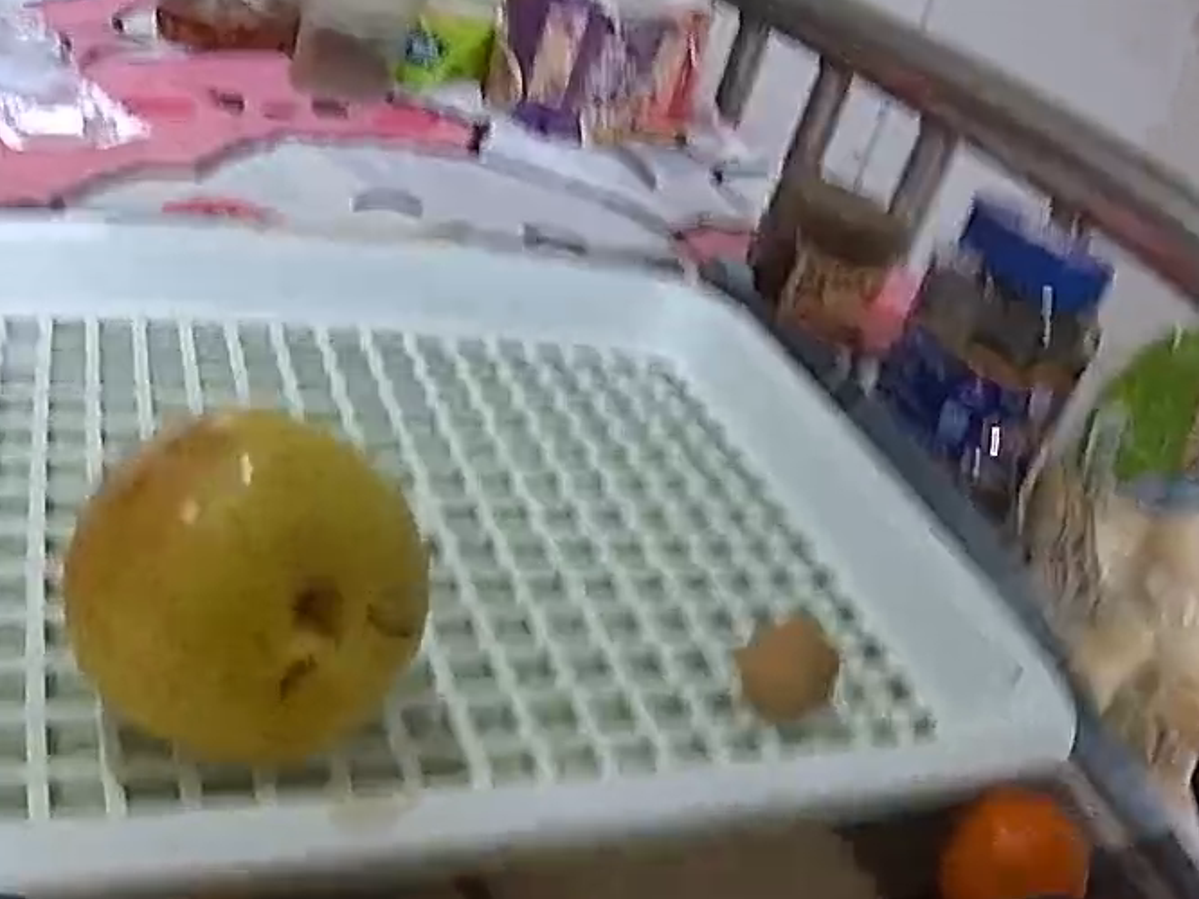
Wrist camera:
**If arms enter from the left and right edges of the photo and the nearer arm always does the grasp, should the right arm take the small brown round fruit at [791, 672]?**
yes

**Which thirds line would the white slotted plastic tray at [359, 822] have to cross the centre of the frame to reach: right or left?**
right

